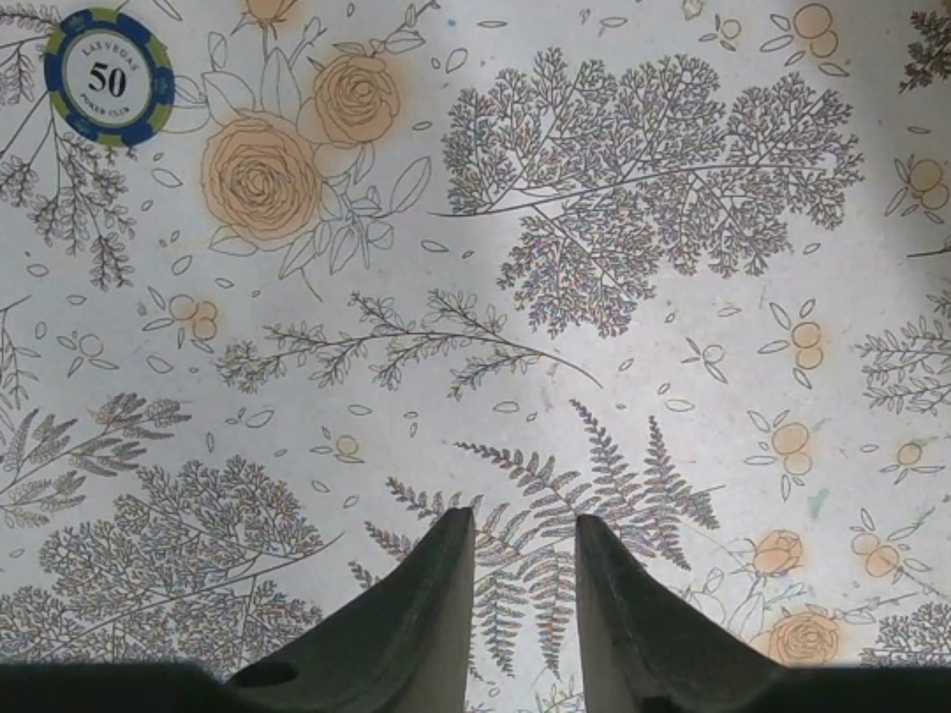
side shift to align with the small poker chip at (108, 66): 13.2 centimetres to the left
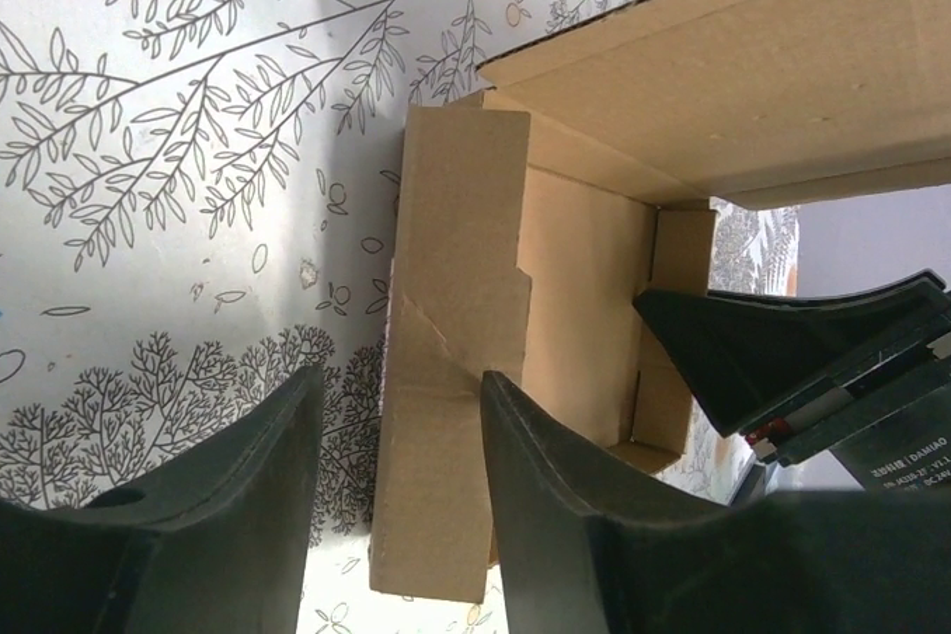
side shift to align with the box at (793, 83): 9.9 centimetres to the right
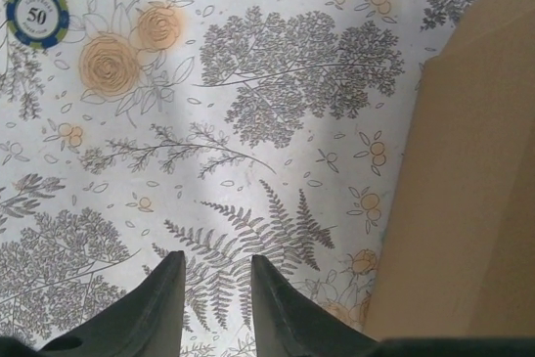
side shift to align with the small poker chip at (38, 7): 11.7 centimetres to the left
